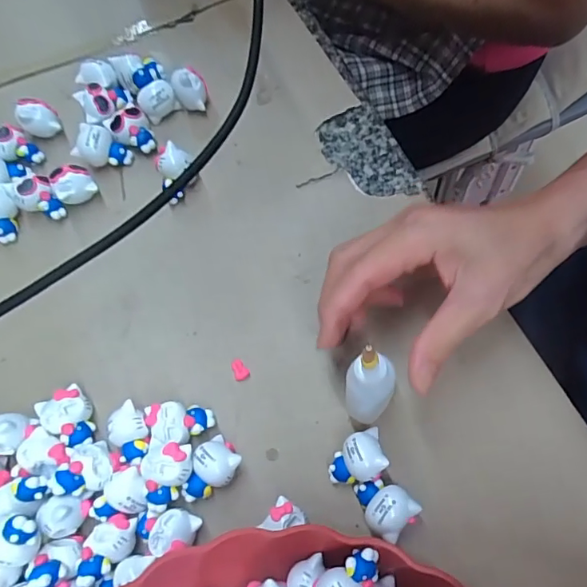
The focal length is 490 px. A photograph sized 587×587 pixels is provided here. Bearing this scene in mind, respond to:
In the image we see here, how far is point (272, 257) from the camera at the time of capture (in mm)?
323

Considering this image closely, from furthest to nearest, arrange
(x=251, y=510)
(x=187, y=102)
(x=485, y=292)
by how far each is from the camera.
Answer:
1. (x=187, y=102)
2. (x=251, y=510)
3. (x=485, y=292)

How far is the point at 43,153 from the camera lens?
14.66 inches

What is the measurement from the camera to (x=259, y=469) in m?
0.27

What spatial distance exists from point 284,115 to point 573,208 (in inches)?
8.21

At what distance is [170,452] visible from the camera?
0.25 metres

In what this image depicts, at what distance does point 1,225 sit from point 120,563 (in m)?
0.23

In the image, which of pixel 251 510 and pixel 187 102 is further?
pixel 187 102

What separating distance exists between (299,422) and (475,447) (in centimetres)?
10.6

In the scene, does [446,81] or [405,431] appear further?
[446,81]

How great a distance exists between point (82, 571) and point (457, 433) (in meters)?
0.21

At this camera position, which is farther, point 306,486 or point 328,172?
point 328,172

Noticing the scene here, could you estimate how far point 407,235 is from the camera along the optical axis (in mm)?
232

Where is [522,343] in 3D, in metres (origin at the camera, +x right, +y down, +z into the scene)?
(0.140, 0.031, 0.283)

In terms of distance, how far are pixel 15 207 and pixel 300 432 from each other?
23.8 cm

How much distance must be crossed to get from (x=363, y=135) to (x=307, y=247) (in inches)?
3.82

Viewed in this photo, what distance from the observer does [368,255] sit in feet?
0.77

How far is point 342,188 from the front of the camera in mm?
332

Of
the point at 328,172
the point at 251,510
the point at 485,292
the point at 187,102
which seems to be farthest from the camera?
the point at 187,102

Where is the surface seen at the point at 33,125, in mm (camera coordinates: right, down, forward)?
(-173, -110, 367)

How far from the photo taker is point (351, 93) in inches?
14.70

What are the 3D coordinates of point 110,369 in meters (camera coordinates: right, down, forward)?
(-0.109, 0.047, 0.304)

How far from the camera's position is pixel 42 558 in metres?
0.24
